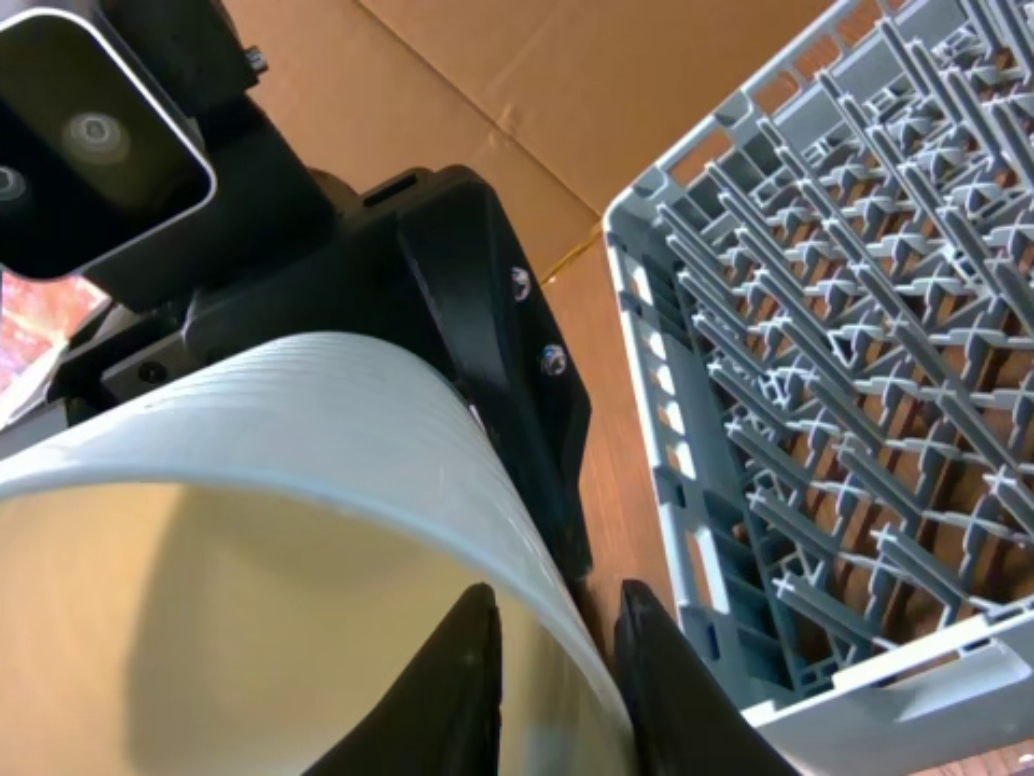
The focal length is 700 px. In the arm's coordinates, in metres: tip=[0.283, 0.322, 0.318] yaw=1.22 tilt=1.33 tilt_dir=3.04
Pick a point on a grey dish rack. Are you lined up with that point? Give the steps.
Grey dish rack: at (929, 281)
Going straight down, the gripper lands at: (545, 641)
Error right in the image ~ 0.042 m
Error up in the image ~ 0.327 m
Image right, in the arm's axes = (cos(yaw), sin(yaw)) = (cos(1.22), sin(1.22)) = (0.344, 0.939)
Image up, in the arm's axes = (-sin(yaw), cos(yaw)) = (-0.939, 0.344)
Move = error right * image right + error up * image up = 0.042 * (0.344, 0.939) + 0.327 * (-0.939, 0.344) = (-0.293, 0.152) m
Target = tip + move = (0.283, 0.322) + (-0.293, 0.152) = (-0.010, 0.474) m
Length of the move = sqrt((-0.293)**2 + 0.152**2) = 0.330 m
Lined up (within 0.02 m)? 0.330 >= 0.02, so no
